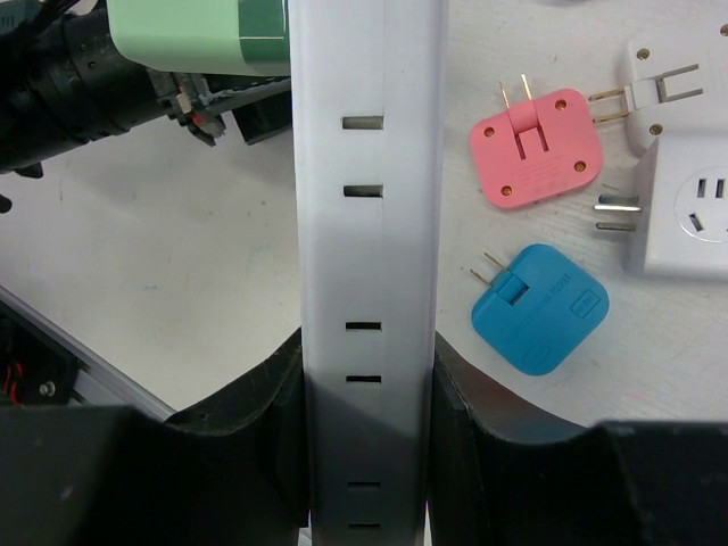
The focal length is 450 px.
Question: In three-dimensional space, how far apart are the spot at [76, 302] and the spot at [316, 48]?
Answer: 42.8 cm

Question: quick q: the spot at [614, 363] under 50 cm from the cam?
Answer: Yes

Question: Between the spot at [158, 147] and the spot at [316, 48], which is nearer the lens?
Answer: The spot at [316, 48]

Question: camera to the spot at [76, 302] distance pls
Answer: 41.2 cm

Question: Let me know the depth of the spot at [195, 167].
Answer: 35.7 cm

